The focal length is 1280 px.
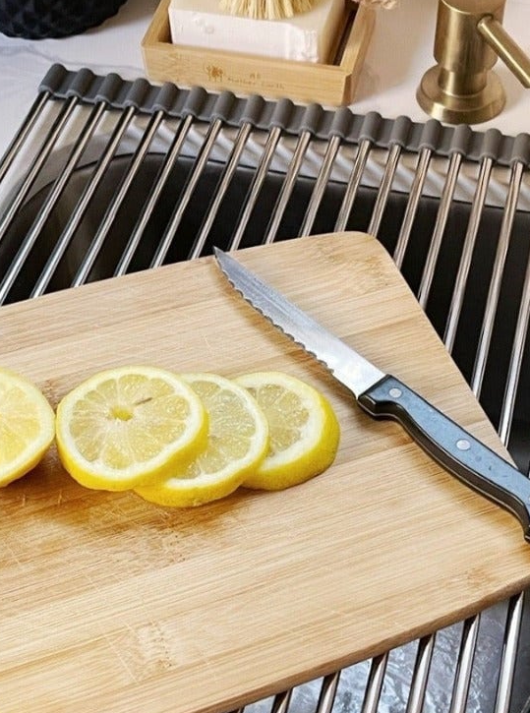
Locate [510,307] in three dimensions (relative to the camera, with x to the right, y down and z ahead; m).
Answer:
(0.19, -0.04, 1.00)

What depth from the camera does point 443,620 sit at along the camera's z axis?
2.18 ft

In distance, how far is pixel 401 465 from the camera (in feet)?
2.41

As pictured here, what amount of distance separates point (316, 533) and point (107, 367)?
178mm

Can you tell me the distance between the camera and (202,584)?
26.7 inches

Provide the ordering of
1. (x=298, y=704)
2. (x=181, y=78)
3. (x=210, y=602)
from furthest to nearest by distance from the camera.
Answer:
(x=181, y=78)
(x=298, y=704)
(x=210, y=602)

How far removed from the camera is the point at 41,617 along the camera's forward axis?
0.66 meters

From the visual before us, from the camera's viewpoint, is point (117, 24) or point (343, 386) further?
point (117, 24)

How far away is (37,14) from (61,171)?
15cm

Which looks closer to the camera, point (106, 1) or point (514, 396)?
point (514, 396)

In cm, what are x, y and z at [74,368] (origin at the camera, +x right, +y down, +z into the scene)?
(-12, 1, 79)

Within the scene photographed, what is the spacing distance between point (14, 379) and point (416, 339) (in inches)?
9.9

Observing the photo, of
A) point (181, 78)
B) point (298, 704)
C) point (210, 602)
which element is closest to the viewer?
point (210, 602)

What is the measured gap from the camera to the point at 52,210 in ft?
3.03

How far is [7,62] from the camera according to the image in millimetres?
1048

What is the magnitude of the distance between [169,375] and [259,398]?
0.06 m

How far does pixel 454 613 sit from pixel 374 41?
547 millimetres

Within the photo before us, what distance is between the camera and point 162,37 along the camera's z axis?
1006 mm

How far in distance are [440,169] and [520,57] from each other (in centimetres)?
9

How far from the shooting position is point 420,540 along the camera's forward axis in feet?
2.29

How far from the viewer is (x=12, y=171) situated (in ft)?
3.14

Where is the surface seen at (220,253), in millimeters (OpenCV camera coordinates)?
(-29, -67, 845)

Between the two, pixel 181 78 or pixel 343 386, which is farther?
pixel 181 78
